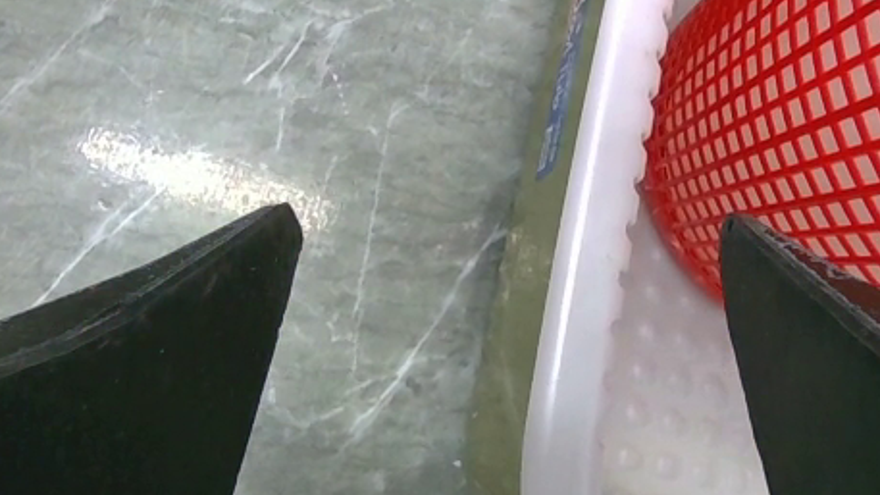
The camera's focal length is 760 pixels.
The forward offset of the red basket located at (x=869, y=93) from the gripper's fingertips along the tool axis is 5.2 centimetres.
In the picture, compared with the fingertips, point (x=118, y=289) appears lower.
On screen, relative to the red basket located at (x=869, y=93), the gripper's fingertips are lower.
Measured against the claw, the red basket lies right.
